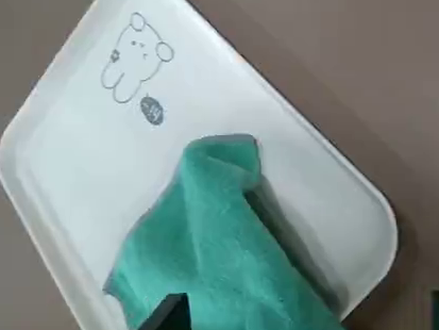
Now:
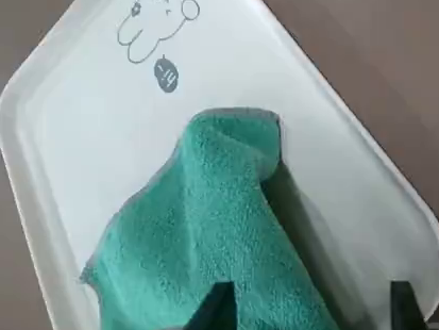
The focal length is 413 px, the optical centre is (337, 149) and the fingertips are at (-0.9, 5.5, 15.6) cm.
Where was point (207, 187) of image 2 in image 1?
[204, 202]
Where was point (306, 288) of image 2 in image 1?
[287, 270]
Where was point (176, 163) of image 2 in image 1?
[177, 185]
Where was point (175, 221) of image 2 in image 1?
[182, 231]
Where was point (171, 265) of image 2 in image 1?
[186, 262]
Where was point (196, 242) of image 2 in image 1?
[200, 244]
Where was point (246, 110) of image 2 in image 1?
[228, 136]
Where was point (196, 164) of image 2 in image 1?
[192, 184]
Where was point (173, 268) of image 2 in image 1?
[188, 264]
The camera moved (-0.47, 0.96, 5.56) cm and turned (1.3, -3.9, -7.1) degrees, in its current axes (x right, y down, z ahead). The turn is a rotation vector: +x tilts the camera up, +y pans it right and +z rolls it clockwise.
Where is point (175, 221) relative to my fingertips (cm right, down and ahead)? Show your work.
Match in image 1: (182, 231)
Lens distortion: small
Without the rotation = (182, 231) rotated by (-1.3, 3.9, 7.1) degrees = (203, 221)
Shift in x = 203 - 175 = 28 px
Pixels from centre = 203 - 337 = -134 px
Depth = (focal length · move right - pixels from centre · move ahead) / shift = (413 · (-0.47) - (-134) · 5.56) / 28 = (-194.11 - (-745.04)) / 28 = 550.93 / 28 = 19.7 cm
Right of the camera = (x - centre x) · depth / focal length = (175 - 337) · 19.7 / 413 = -7.7 cm
Down from the camera = (y - centre y) · depth / focal length = (221 - 149) · 19.7 / 413 = 3.4 cm
From the fingertips = (right, down, depth) - fingertips = (-7.7, 3.4, 19.7) - (-0.9, 5.5, 15.6) = (-6.8, -2.1, 4.1) cm
Between the fingers? no
